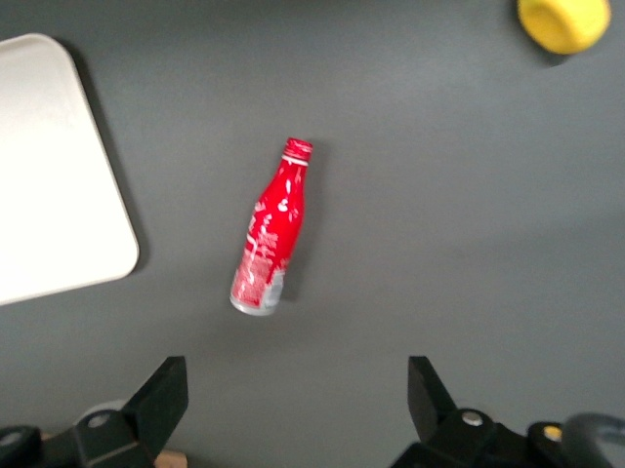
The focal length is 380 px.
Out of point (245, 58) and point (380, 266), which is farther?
point (380, 266)

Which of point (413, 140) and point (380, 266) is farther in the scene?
point (380, 266)

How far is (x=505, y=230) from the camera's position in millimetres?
418

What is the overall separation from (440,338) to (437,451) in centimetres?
40.0

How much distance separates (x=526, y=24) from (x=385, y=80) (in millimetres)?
145

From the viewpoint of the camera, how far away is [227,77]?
1.279 feet

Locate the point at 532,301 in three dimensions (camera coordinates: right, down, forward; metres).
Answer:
(0.252, 0.079, 0.436)

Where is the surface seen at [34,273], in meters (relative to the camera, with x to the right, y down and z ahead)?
(-0.336, 0.047, 0.443)

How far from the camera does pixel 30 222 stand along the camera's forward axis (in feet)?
1.41

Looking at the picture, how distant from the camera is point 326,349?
456mm

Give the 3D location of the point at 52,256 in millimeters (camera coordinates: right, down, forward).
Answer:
(-311, 26, 438)

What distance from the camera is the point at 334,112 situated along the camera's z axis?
39.5 cm

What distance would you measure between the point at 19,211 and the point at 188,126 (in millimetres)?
224

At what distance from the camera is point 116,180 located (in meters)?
0.42

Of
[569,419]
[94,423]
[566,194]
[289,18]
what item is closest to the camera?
[94,423]

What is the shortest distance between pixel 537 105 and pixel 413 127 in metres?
0.13

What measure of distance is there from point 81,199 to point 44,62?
0.476 ft

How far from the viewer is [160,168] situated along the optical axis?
0.41 meters

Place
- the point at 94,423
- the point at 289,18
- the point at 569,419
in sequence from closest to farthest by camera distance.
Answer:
the point at 94,423
the point at 289,18
the point at 569,419

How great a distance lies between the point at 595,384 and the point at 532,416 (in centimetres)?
8.4

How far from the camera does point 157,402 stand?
0.12 meters

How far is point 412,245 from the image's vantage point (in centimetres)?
42.4

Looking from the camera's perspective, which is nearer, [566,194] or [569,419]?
[566,194]
